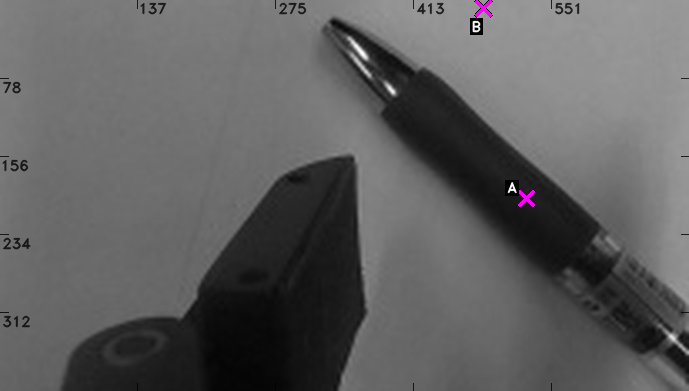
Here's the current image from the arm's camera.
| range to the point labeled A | 0.112 meters |
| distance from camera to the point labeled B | 0.125 meters |
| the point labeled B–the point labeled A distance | 0.036 meters |
